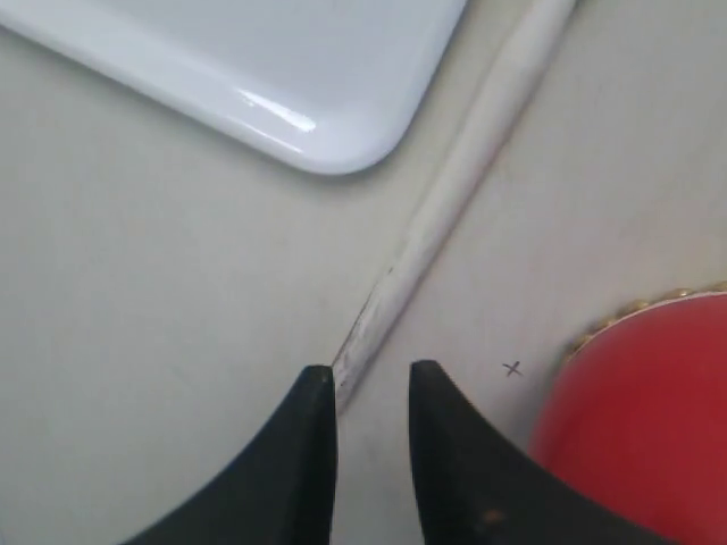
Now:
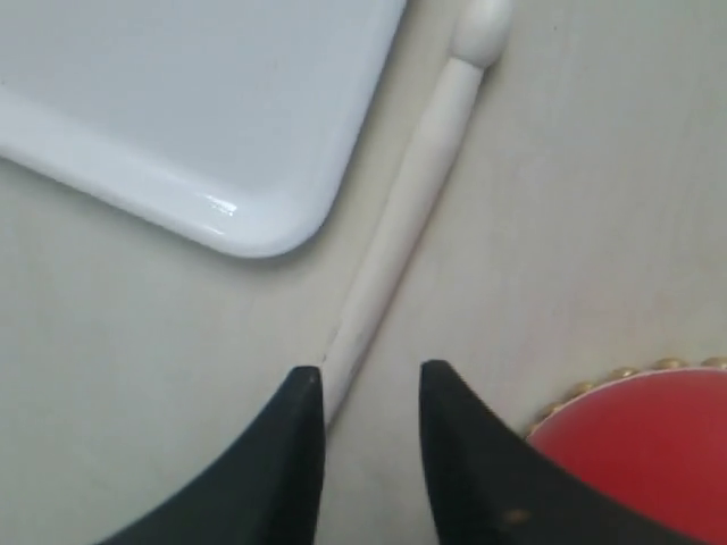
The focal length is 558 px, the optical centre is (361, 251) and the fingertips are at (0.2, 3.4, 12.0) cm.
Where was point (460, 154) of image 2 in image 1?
[546, 74]
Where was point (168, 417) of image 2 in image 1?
[241, 319]
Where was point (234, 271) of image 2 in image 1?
[308, 186]
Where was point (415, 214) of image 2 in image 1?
[491, 135]
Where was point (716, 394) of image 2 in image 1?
out of view
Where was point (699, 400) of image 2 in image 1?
out of view
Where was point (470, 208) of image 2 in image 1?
[548, 131]
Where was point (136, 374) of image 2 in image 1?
[212, 278]
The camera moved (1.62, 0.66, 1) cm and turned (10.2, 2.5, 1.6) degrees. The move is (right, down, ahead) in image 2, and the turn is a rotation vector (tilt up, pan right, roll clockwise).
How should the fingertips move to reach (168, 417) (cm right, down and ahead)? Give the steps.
Same point in image 1: (241, 319)
Lens distortion: small
Corrected for the turn = (241, 319) rotated by (-10.2, -2.5, -1.6) degrees = (213, 428)
Shift in x = 213 − 168 = 45 px
Pixels from centre = 213 − 361 = -148 px
Depth = (focal length × move right − pixels from centre × move ahead) / shift = (558 × 1.62 − (-148) × 1) / 45 = (903.96 − (-148)) / 45 = 1051.96 / 45 = 23.4 cm
Right of the camera = (x − centre x) × depth / focal length = (168 − 361) × 23.4 / 558 = -8.1 cm
Down from the camera = (y − centre y) × depth / focal length = (417 − 251) × 23.4 / 558 = 7.0 cm
From the fingertips = (right, down, depth) − fingertips = (-8.1, 7.0, 23.4) − (0.2, 3.4, 12.0) = (-8.3, 3.6, 11.4) cm
Between the fingers? no
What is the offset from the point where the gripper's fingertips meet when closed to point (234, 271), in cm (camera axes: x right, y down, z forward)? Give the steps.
Same point in image 1: (308, 186)
Lens distortion: small
Corrected for the turn = (308, 186) rotated by (-10.2, -2.5, -1.6) degrees = (283, 287)
Shift in x = 283 − 234 = 49 px
Pixels from centre = 283 − 361 = -78 px
Depth = (focal length × move right − pixels from centre × move ahead) / shift = (558 × 1.62 − (-78) × 1) / 49 = (903.96 − (-78)) / 49 = 981.96 / 49 = 20.0 cm
Right of the camera = (x − centre x) × depth / focal length = (234 − 361) × 20.0 / 558 = -4.6 cm
Down from the camera = (y − centre y) × depth / focal length = (271 − 251) × 20.0 / 558 = 0.7 cm
From the fingertips = (right, down, depth) − fingertips = (-4.6, 0.7, 20.0) − (0.2, 3.4, 12.0) = (-4.8, -2.7, 8.0) cm
Between the fingers? no
